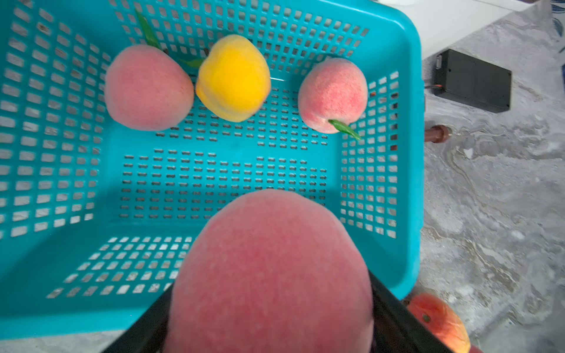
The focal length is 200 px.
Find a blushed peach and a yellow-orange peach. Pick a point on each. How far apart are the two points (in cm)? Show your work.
Blushed peach: pixel (333, 95), depth ≈ 20.2 cm
Yellow-orange peach: pixel (234, 78), depth ≈ 18.0 cm
Offset in the image plane ≈ 9.7 cm
Depth offset = 20.2 - 18.0 = 2.2 cm
Distance = √(offset in the image plane² + depth offset²) = √(9.7² + 2.2²) = 9.9 cm
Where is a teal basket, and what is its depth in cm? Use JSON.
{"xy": [411, 171], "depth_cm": 19.1}
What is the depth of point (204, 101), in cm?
21.0
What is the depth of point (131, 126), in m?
0.19
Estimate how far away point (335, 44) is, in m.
0.22
